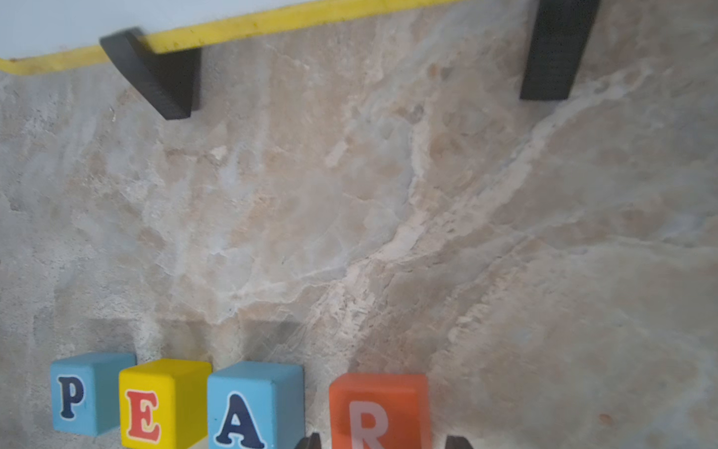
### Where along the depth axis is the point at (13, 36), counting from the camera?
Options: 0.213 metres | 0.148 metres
0.148 metres

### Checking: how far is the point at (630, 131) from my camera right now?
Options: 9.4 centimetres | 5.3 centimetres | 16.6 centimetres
9.4 centimetres

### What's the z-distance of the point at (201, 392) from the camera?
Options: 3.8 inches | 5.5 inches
5.5 inches

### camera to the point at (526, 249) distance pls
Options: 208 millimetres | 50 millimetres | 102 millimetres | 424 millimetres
102 millimetres

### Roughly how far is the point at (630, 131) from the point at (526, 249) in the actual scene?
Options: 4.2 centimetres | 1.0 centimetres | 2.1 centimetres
4.2 centimetres

